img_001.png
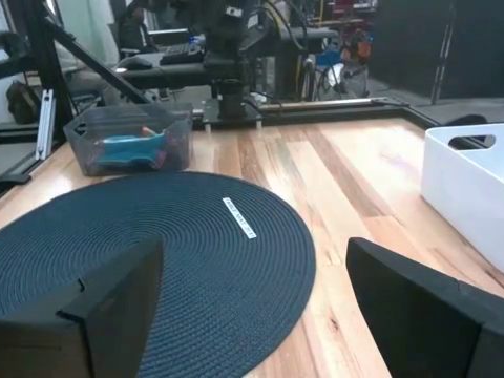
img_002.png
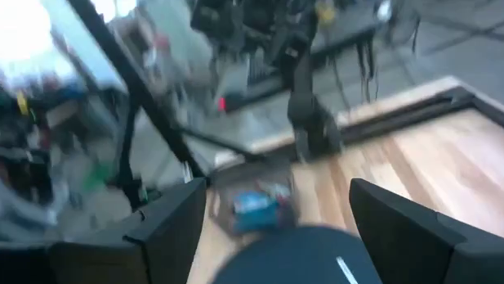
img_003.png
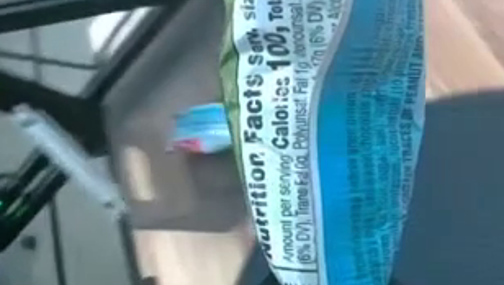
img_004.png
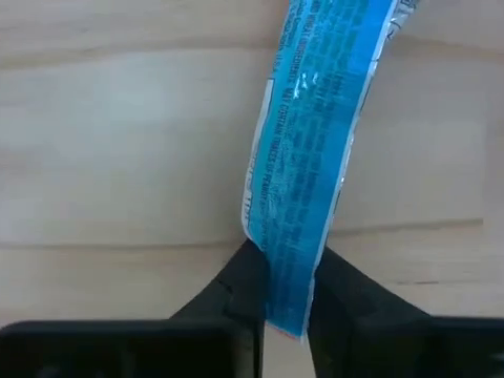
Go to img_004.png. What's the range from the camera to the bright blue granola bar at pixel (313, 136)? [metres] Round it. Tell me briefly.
About 0.08 m from the camera.
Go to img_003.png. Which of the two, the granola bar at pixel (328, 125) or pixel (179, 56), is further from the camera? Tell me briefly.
Pixel (179, 56), by depth.
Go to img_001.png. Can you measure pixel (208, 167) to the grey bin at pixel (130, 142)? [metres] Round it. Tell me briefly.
Somewhere around 0.13 m.
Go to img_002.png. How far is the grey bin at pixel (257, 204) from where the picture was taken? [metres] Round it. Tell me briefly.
That's 0.61 m.
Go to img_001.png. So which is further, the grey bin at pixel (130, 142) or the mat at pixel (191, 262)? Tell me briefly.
Probably the grey bin.
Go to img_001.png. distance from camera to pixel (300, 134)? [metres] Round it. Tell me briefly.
About 0.68 m from the camera.
